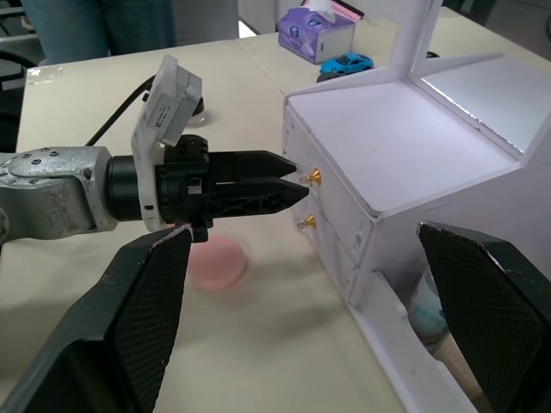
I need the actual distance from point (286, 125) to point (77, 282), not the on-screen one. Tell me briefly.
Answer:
Somewhere around 242 mm.
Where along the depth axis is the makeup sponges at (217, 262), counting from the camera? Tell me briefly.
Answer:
Estimated at 320 mm.
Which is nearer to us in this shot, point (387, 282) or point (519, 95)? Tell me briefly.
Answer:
Point (387, 282) is nearer.
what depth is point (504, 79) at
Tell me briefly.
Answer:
329 mm.
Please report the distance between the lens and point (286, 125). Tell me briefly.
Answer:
About 317 mm.
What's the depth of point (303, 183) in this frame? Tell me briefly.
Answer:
Around 300 mm.
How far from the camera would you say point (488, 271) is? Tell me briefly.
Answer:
Point (488, 271) sits about 72 mm away.
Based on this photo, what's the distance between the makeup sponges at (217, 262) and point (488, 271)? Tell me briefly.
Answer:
271 mm
